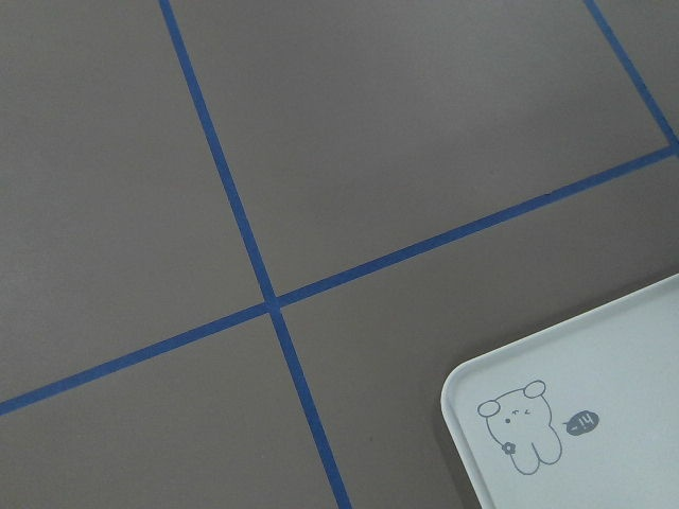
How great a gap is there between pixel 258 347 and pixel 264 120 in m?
0.21

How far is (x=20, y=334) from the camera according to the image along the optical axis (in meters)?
0.42

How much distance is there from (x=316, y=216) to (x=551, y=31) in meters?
0.30

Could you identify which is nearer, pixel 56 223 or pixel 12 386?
pixel 12 386

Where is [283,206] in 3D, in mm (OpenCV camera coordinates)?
(-51, -46, 444)

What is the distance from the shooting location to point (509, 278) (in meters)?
0.43

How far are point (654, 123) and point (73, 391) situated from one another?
1.869 feet

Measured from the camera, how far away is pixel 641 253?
43.2 centimetres

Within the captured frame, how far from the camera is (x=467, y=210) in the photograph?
0.44 meters

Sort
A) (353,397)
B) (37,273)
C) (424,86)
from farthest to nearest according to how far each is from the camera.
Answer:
(424,86) → (37,273) → (353,397)

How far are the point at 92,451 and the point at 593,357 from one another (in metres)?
0.41

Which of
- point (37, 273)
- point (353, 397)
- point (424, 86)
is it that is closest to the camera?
point (353, 397)

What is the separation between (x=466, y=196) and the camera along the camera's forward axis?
0.45m

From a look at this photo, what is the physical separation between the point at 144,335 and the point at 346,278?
177 millimetres

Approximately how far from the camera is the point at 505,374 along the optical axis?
1.332ft

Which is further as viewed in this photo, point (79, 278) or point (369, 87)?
point (369, 87)

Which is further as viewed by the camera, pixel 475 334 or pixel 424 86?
pixel 424 86

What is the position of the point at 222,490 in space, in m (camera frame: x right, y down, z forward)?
(-0.092, 0.183, 0.387)

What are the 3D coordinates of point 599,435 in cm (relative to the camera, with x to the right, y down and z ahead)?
(20.8, 14.3, 39.5)

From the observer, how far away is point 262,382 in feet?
1.33

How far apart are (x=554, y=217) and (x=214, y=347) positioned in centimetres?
31.7

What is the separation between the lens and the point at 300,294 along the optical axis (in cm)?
42.5

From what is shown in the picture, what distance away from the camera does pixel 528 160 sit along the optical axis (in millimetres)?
454
